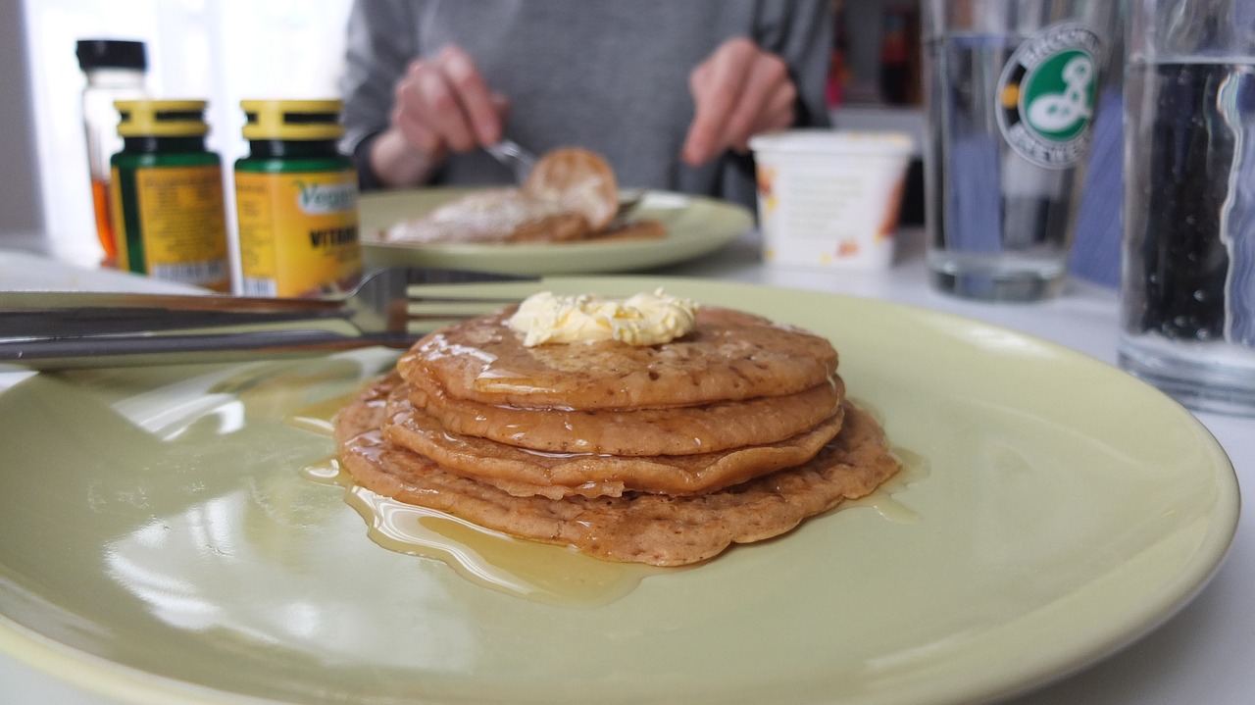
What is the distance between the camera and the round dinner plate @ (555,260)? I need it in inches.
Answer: About 29.7 inches.
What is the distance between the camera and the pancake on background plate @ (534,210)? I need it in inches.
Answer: About 34.0 inches.
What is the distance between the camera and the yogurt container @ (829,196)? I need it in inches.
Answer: About 33.8 inches.
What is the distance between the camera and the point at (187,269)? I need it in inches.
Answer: About 28.2 inches.
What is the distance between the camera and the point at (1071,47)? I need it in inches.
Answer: About 28.1 inches.
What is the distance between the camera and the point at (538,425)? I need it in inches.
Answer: About 19.4 inches.
